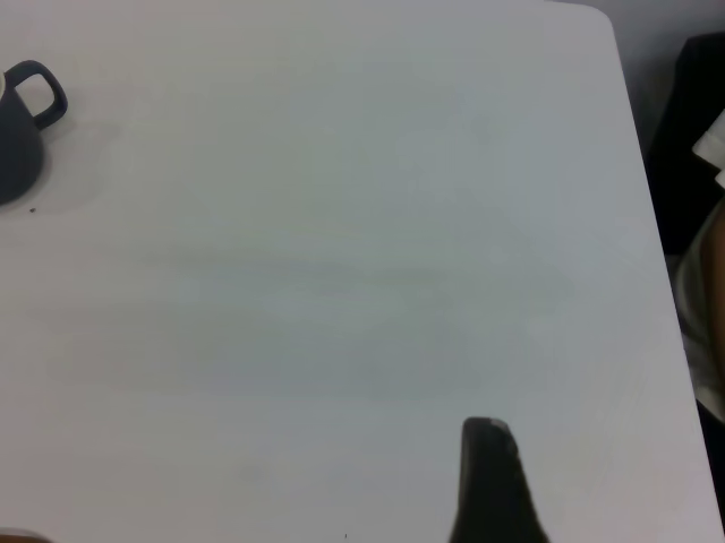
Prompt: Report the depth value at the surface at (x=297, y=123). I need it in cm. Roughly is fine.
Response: around 61cm

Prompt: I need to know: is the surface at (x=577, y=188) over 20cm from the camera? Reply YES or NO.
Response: YES

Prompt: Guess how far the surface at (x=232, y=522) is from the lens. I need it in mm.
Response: around 438mm

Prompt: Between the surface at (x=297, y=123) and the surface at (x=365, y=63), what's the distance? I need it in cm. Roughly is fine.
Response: around 10cm

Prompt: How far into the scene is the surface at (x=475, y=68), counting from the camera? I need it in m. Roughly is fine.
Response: around 0.66m

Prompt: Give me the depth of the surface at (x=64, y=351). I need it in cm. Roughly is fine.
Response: around 49cm

